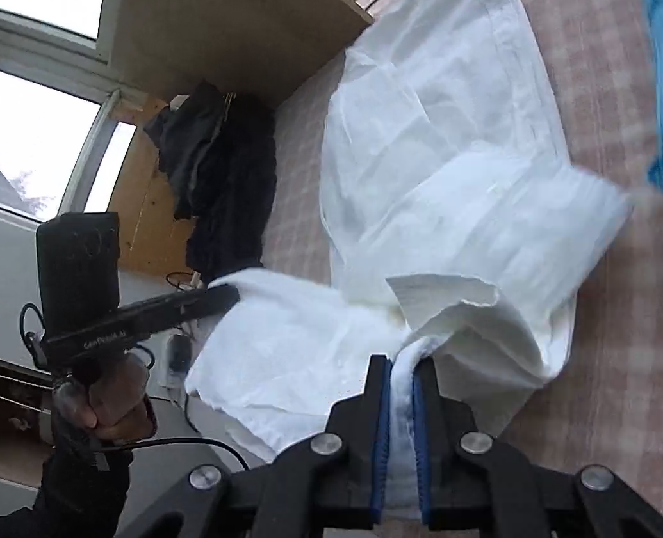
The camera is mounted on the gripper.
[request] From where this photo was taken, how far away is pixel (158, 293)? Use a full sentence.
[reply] Along the camera's viewing axis, pixel (158, 293) is 882 millimetres out.
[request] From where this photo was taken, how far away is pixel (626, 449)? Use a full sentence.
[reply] Along the camera's viewing axis, pixel (626, 449) is 113 millimetres out.
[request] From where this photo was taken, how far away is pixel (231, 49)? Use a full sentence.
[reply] Along the camera's viewing axis, pixel (231, 49) is 583 millimetres out.
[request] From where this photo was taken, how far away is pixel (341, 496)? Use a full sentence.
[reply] Along the camera's viewing axis, pixel (341, 496) is 68 millimetres out.
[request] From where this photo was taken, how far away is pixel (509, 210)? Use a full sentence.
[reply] Along the camera's viewing axis, pixel (509, 210) is 164 millimetres out.
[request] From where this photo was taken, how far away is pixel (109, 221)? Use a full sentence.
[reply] Along the camera's viewing axis, pixel (109, 221) is 208 millimetres out.
